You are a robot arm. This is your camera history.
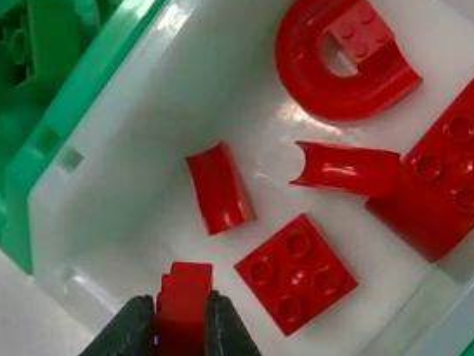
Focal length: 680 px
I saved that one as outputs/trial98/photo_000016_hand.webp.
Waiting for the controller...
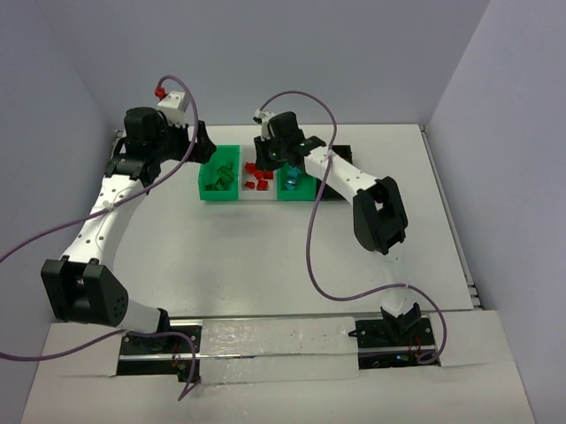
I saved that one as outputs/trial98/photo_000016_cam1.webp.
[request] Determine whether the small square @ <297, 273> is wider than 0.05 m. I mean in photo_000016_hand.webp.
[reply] No.
